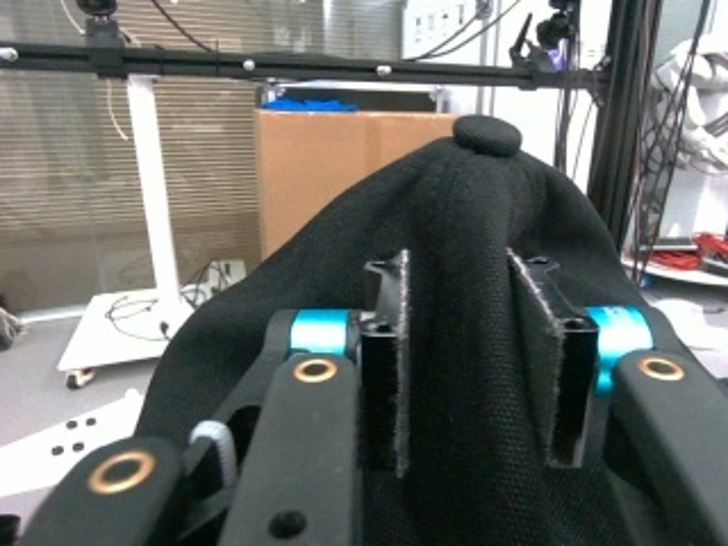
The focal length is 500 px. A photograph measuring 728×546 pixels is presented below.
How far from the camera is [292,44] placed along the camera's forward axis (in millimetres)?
2112

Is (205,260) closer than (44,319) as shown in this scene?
No

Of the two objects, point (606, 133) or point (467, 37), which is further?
point (467, 37)

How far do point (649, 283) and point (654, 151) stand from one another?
70.4cm

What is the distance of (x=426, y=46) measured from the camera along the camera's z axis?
2097mm

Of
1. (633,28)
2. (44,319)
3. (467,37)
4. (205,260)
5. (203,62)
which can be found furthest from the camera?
(205,260)

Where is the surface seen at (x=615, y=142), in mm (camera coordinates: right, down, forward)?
(614, -319, 1154)

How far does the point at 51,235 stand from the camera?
6.670ft

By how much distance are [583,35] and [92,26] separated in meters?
0.98

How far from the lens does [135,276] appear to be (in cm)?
220.1

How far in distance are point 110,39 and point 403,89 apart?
1.33 metres

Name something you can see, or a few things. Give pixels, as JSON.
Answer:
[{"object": "cap", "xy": [492, 194]}]

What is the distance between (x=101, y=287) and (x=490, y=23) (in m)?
1.84

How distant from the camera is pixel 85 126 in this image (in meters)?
1.96

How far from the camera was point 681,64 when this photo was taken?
7.233ft

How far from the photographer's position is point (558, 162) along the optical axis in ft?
3.55

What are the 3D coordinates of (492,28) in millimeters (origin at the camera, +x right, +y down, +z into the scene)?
(444, -842, 1662)

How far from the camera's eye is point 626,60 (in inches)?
42.55
